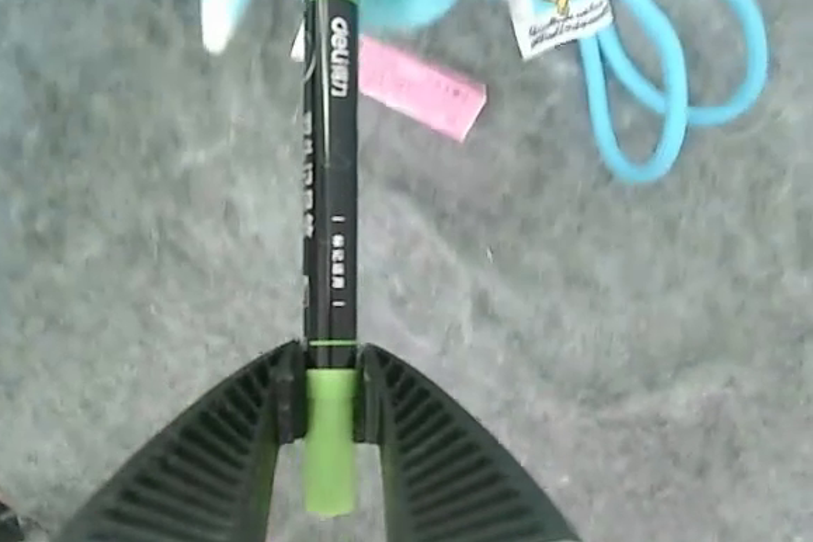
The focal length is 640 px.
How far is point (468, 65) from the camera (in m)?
0.20
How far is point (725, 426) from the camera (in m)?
0.25
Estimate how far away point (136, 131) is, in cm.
21.1
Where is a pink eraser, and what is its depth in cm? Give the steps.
Pixel: (420, 90)
Edge pixels: (404, 112), (428, 62)
Span in pixels = √((428 - 404)² + (112 - 62)²) = 55 px
Real span ≈ 1.7 cm
Distance = focal length × real span / span in pixels = 640 × 1.7 / 55 = 19.8 cm
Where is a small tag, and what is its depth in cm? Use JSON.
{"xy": [562, 0], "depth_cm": 19.5}
